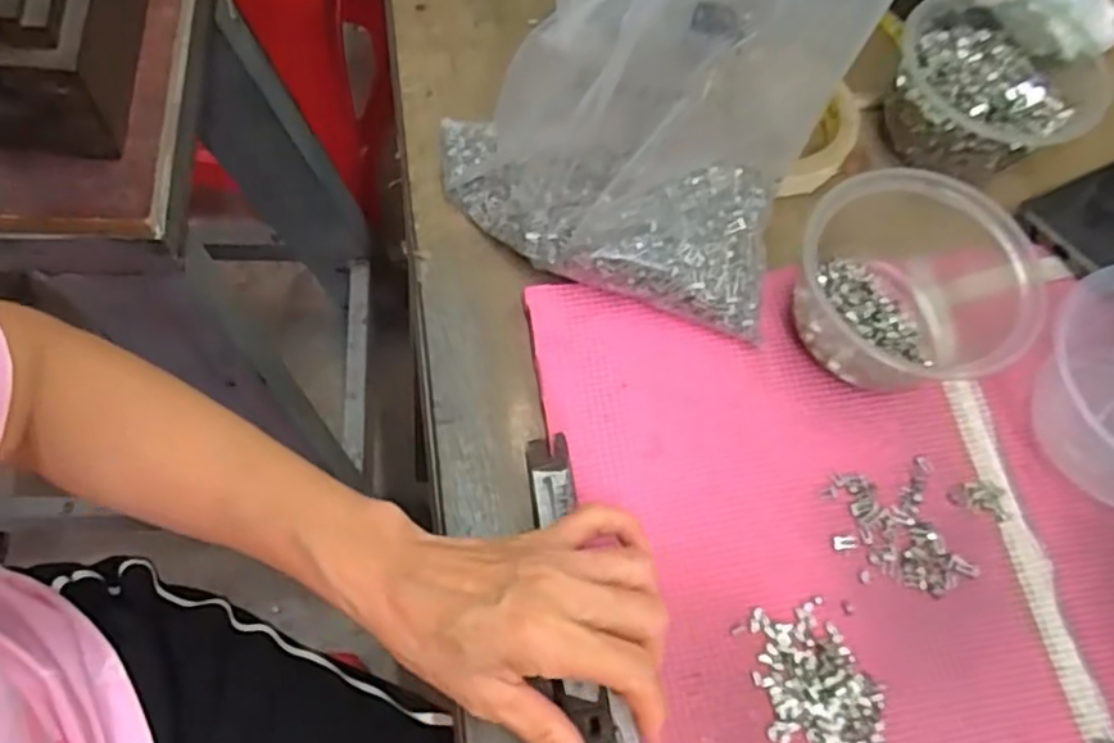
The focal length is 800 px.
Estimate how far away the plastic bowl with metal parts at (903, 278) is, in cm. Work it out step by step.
Edges: (794, 281), (1045, 281)
Physical size: about 13.2 cm
Apparent size = 1045 - 794 = 251 px
Distance = focal length * physical size / apparent size = 800 * 13.2 / 251 = 42.1 cm
